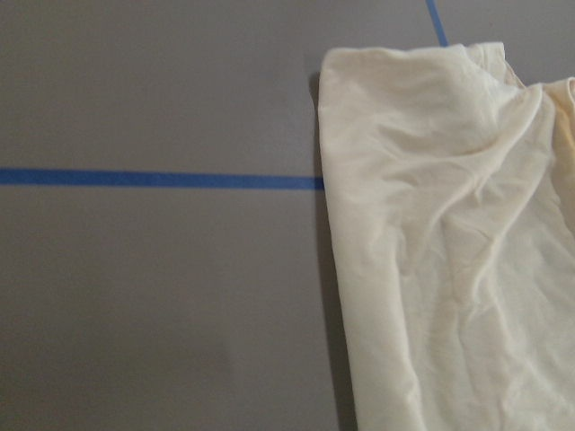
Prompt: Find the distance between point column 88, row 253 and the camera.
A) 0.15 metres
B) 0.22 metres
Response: B)

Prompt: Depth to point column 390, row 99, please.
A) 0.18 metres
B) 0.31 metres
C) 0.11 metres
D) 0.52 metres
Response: B)

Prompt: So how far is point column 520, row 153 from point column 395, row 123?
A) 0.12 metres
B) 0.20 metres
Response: A)

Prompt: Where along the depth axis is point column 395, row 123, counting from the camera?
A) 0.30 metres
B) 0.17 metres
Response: A)

